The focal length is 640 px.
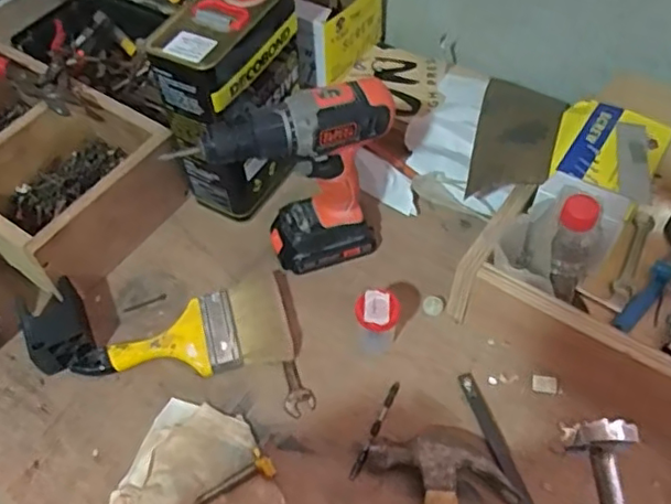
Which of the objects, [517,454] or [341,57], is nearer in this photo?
[517,454]

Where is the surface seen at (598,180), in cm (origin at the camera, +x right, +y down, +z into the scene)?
(26.2, -7.2, 65.9)

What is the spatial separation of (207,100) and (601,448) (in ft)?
1.56

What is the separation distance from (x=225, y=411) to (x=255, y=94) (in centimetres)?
33.7

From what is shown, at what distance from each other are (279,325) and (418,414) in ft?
0.56

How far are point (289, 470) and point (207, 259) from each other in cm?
27.3

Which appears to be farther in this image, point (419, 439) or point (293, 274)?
point (293, 274)

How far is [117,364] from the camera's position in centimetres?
67.3

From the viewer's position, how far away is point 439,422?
2.111ft

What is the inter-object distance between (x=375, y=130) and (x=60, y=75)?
0.42 metres

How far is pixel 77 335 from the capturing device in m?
0.66

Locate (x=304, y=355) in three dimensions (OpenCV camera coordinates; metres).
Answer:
(-0.034, 0.110, 0.686)

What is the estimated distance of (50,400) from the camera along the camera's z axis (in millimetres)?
667

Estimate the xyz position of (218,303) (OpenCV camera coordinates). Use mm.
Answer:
(-129, 57, 702)

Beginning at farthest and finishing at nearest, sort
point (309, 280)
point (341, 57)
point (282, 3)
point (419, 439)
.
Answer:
point (341, 57), point (309, 280), point (282, 3), point (419, 439)

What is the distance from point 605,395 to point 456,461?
17.3cm

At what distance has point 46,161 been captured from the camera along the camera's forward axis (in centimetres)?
77.5

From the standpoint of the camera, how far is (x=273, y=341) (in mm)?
686

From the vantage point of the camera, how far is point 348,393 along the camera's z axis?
66.1 centimetres

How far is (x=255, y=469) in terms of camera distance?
0.60 metres

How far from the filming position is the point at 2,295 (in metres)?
0.75

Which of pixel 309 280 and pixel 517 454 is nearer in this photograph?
pixel 517 454

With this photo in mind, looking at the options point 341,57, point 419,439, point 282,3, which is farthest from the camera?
point 341,57
